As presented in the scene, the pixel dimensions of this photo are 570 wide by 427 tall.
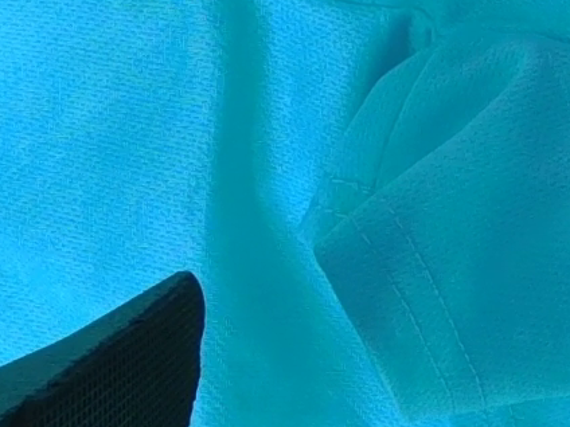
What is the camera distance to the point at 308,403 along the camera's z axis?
0.209 meters

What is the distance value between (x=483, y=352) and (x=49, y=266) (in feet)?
0.348

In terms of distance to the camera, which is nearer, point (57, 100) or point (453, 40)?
point (453, 40)

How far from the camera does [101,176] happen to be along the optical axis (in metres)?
0.206

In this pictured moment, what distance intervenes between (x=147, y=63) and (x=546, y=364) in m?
0.106

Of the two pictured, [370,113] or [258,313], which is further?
[258,313]

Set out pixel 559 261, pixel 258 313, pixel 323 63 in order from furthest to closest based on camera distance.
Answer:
pixel 258 313, pixel 323 63, pixel 559 261

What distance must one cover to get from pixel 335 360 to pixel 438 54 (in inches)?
3.06

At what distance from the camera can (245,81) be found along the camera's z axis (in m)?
0.189

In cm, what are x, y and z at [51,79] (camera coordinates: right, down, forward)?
(-5.1, -3.0, 20.4)

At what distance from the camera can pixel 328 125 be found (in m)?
0.185

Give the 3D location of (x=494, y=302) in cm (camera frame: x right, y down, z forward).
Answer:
(4.0, 1.7, 16.1)

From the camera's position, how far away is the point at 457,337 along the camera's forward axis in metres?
0.163

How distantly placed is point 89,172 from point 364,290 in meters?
0.077

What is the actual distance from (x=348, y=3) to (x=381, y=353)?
71 mm

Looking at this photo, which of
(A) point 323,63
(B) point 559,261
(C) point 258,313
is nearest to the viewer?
(B) point 559,261

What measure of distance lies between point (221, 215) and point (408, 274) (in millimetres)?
53

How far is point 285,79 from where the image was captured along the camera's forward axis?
186 mm

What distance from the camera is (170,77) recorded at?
193mm

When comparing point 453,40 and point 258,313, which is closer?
point 453,40

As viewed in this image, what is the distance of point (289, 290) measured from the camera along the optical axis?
201 mm

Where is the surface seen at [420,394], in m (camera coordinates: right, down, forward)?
(0.027, 0.035, 0.167)

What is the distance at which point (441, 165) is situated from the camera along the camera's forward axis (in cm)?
15.6
